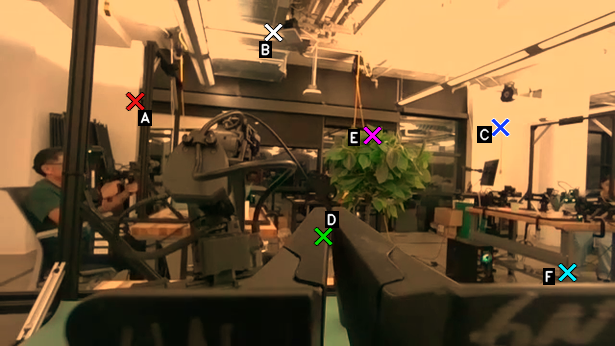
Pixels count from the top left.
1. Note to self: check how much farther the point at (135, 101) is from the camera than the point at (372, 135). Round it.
About 3.2 m
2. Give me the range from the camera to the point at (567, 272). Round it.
About 2.8 m
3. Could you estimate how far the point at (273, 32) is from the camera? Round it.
About 3.7 m
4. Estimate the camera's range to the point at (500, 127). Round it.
About 5.0 m
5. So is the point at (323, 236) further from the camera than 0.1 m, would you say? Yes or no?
No
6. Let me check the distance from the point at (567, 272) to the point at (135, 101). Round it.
About 4.9 m
